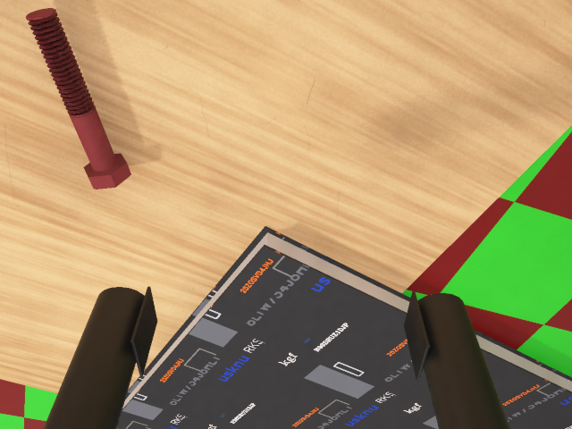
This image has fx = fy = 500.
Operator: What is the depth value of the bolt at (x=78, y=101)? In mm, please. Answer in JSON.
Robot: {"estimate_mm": 142}
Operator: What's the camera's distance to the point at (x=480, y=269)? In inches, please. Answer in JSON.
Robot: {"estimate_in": 7.8}
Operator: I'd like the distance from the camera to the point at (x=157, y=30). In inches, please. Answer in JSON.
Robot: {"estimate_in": 5.4}
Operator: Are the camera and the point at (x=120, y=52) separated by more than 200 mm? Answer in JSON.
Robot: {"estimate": false}
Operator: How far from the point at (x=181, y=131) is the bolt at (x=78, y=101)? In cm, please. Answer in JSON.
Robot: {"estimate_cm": 3.1}
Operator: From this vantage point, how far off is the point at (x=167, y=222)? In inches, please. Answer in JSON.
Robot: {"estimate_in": 7.2}
